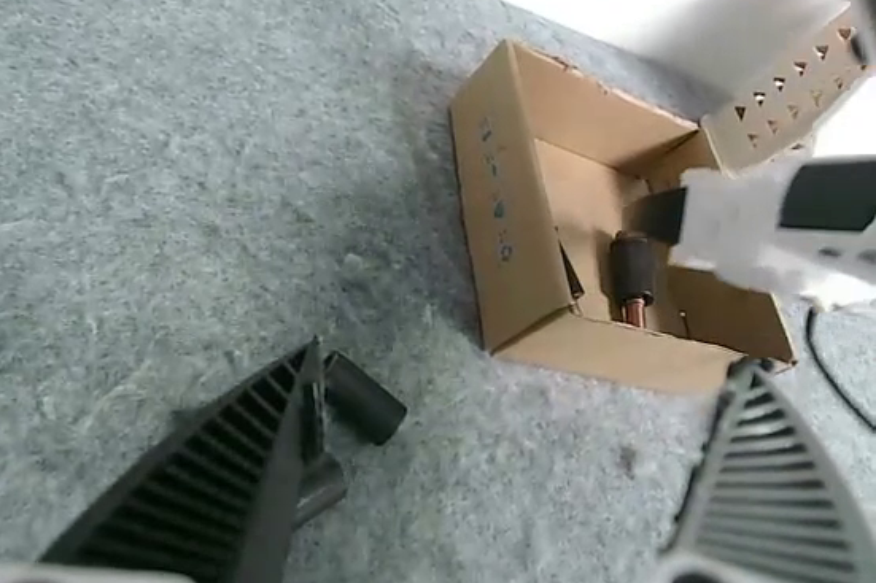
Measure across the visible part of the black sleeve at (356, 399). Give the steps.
Real size ≈ 1.8 cm
Endpoints: (340, 418), (374, 380)
Size in the image = √((374 − 340)² + (418 − 380)²) = 51 px
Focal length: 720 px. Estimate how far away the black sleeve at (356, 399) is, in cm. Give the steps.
Distance = focal length × real size ÷ size in the image = 720 × 1.8 ÷ 51 = 25.4 cm
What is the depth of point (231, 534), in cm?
8.9
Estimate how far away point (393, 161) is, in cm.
34.9
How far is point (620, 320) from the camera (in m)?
0.374
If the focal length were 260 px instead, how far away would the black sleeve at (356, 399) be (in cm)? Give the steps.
Distance = focal length × real size ÷ size in the image = 260 × 1.8 ÷ 51 = 9.2 cm
